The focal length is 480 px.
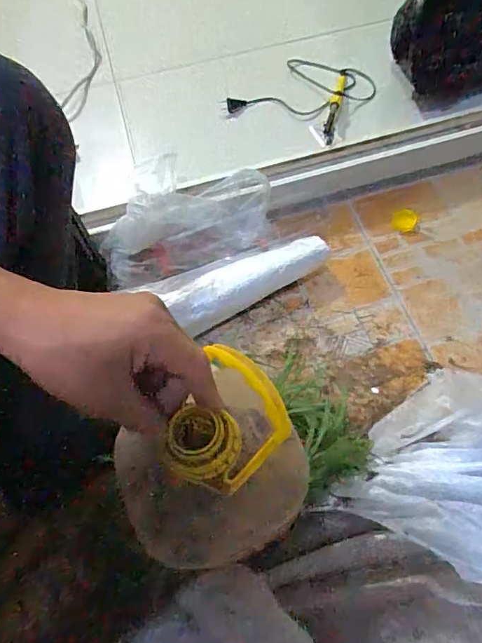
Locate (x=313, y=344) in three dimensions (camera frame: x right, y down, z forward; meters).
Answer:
(0.111, 0.035, 0.725)

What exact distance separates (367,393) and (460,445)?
19.7cm

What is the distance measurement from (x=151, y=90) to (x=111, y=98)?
0.09m

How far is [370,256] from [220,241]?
0.835 feet

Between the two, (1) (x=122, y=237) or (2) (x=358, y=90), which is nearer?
(1) (x=122, y=237)

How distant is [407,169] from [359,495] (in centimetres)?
59.0

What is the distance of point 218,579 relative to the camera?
48.5 cm

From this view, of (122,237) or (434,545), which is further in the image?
(122,237)

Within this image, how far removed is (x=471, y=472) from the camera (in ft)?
1.54

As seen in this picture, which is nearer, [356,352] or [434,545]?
[434,545]

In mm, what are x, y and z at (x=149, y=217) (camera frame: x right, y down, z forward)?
(-139, -160, 735)

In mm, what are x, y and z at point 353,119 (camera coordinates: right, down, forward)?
(227, -407, 947)

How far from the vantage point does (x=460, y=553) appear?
435 mm

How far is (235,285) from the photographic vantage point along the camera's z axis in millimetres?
727

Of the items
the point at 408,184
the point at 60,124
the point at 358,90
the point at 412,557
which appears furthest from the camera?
the point at 358,90

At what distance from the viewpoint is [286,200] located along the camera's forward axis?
2.739ft

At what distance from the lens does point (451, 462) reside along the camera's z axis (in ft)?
1.58

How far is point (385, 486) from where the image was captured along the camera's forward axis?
0.49 meters

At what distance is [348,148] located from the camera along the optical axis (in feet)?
2.72

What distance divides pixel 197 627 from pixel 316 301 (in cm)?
46.9

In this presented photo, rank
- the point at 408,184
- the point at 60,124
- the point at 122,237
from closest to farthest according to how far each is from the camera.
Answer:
the point at 60,124
the point at 122,237
the point at 408,184

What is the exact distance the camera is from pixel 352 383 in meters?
0.69

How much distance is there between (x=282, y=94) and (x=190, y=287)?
0.53m
